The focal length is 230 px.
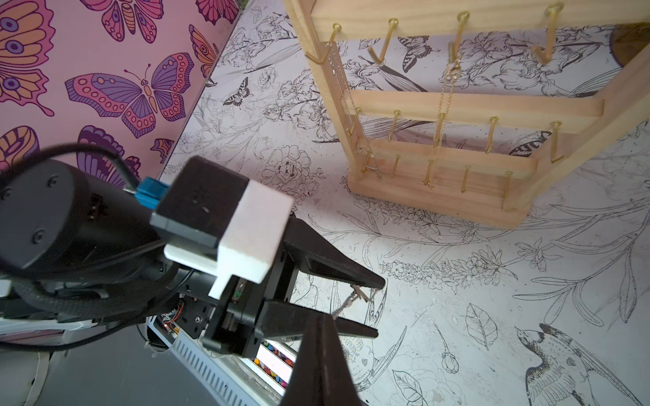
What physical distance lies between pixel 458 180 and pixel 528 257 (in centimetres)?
12.4

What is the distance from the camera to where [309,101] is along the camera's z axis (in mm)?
494

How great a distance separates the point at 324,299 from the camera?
372 millimetres

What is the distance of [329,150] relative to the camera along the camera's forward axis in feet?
1.455

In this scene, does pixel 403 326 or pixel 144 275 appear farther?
pixel 403 326

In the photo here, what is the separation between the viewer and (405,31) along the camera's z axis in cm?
15.3

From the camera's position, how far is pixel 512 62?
366mm

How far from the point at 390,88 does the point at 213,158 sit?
0.422 meters

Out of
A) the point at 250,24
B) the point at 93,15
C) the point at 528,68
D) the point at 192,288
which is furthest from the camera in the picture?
the point at 250,24

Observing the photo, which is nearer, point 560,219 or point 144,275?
point 144,275

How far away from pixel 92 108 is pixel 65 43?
0.386 ft

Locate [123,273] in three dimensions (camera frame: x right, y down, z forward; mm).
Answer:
(-122, 44, 143)

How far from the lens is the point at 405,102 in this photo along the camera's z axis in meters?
0.217

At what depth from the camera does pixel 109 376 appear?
481 mm

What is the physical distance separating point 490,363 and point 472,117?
27.9cm

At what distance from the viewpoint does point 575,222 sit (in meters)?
0.288

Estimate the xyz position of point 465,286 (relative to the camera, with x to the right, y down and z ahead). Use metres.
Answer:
(0.199, 0.111, 0.311)

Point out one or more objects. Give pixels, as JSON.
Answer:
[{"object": "necklace", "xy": [346, 302]}, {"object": "gold chain", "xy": [443, 105]}, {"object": "finer chain", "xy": [339, 81]}]
